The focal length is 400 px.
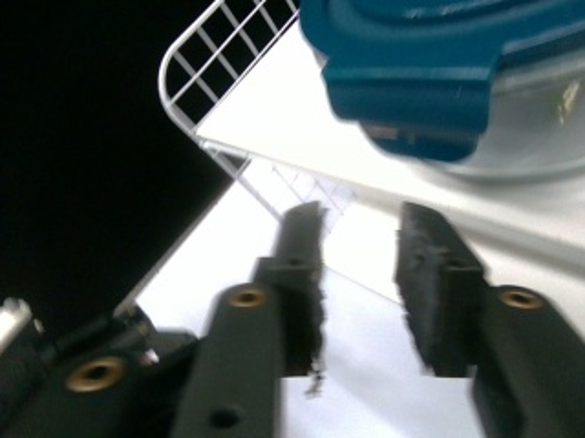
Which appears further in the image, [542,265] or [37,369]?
[542,265]

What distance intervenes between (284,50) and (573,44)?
248 millimetres

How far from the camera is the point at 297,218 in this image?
0.106 m

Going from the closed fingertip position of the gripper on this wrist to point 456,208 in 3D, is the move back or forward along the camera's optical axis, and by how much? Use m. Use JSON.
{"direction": "forward", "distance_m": 0.036}

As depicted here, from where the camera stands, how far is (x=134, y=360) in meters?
0.064

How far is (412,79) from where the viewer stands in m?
0.097

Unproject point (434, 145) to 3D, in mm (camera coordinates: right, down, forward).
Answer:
(41, -21, 111)

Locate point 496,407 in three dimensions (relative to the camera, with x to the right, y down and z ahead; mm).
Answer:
(31, 29, 58)

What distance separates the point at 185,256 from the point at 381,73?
497 millimetres

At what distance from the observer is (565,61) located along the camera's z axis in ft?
0.273

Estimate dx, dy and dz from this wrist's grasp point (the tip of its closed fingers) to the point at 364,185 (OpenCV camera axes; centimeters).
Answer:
(1.6, -2.2, 6.8)

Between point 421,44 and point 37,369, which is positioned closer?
point 421,44

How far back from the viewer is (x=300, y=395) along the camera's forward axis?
35.5 cm

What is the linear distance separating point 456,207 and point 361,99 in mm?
63

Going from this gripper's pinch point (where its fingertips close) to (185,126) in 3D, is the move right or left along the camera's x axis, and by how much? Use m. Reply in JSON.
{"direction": "left", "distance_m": 0.094}

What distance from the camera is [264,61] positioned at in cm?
30.9

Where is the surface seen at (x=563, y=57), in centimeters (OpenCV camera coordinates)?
(6.0, -3.6, 8.3)

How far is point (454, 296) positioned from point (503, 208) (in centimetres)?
8.1

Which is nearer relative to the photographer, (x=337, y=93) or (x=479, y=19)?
(x=479, y=19)

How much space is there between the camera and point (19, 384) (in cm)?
23.4

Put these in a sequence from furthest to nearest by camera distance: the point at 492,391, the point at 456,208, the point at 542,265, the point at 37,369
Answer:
the point at 542,265 → the point at 37,369 → the point at 456,208 → the point at 492,391

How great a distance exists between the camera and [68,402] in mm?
56

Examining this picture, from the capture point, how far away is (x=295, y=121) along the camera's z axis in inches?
9.32

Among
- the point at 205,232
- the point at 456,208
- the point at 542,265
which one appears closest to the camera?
the point at 456,208

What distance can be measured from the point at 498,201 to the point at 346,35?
0.079m

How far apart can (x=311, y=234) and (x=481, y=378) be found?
46mm

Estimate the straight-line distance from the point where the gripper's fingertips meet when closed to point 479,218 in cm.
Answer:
6.0
